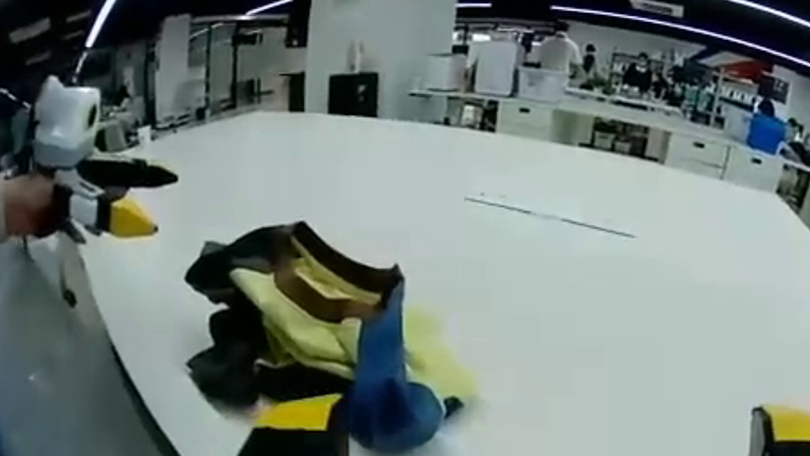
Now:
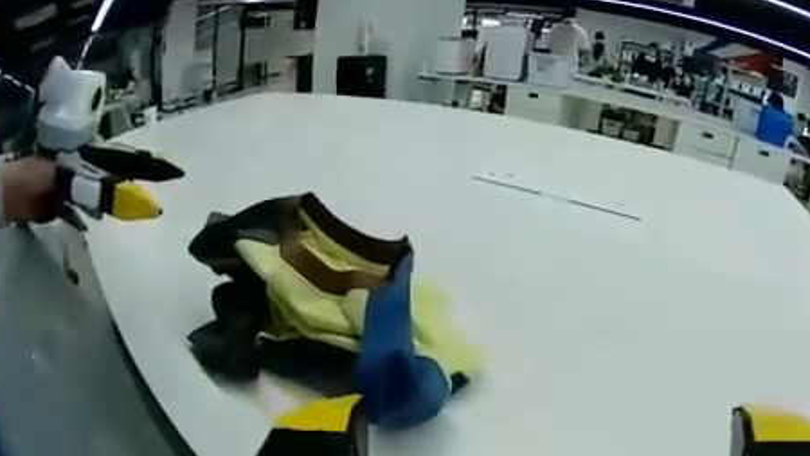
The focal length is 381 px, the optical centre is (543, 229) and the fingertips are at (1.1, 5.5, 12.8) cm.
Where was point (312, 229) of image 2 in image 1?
[305, 257]
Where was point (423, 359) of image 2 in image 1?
[416, 386]
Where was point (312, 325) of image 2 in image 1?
[308, 353]
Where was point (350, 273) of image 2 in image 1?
[343, 301]
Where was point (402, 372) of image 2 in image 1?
[395, 399]
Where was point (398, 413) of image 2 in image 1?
[393, 437]
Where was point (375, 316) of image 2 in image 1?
[368, 345]
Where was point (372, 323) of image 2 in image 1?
[365, 351]
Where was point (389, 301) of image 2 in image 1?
[382, 330]
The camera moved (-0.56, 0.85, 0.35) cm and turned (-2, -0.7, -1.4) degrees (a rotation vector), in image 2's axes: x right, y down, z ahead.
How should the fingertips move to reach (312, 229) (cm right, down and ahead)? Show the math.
Same point in image 1: (305, 257)
Lens distortion: too large to triangulate
Depth ~ 26.3 cm
Right of the camera ~ -18.4 cm
Down from the camera ~ 0.0 cm
From the fingertips = (right, down, depth) - fingertips = (-18.4, 0.0, 26.3) - (1.1, 5.5, 12.8) = (-19.5, -5.5, 13.5) cm
Would closing now pinch that exact spot? no
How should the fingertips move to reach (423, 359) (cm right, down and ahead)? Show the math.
Same point in image 1: (416, 386)
Lens distortion: too large to triangulate
Depth ~ 20.6 cm
Right of the camera ~ -7.0 cm
Down from the camera ~ 7.6 cm
From the fingertips = (right, down, depth) - fingertips = (-7.0, 7.6, 20.6) - (1.1, 5.5, 12.8) = (-8.1, 2.1, 7.8) cm
Would closing now pinch that exact spot? no
